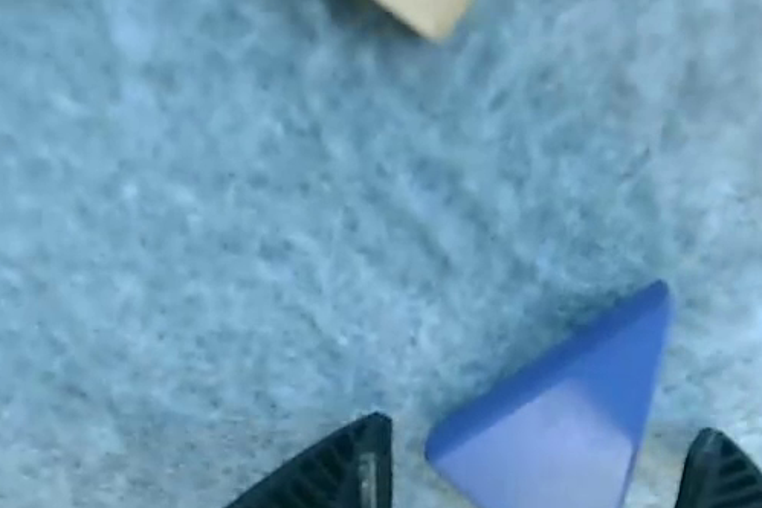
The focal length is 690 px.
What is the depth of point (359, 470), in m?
0.106
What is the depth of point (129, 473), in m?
0.128
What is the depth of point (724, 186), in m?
0.098
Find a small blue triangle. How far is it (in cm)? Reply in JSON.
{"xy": [541, 450], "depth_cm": 11.1}
